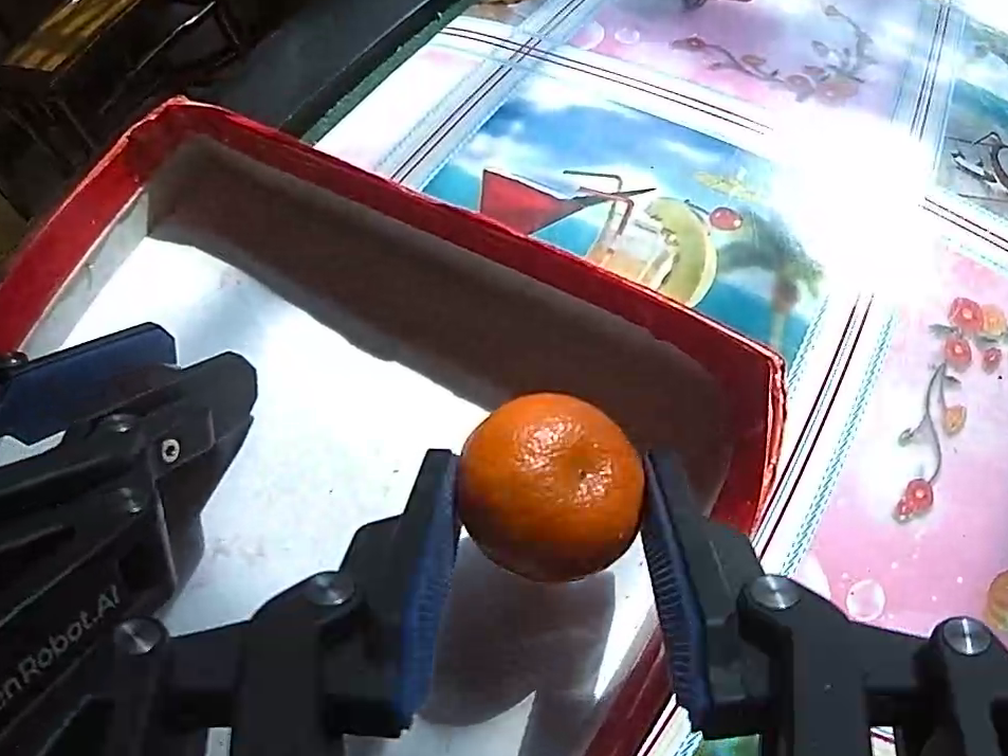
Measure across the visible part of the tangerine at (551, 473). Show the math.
Physical span ~ 3.4 cm
Edge pixels: (532, 579), (566, 395)
Apparent span = sqrt((566 - 532)**2 + (579 - 395)**2) = 187 px
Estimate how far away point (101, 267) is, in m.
0.179
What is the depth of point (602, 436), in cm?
11.3
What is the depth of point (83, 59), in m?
0.844
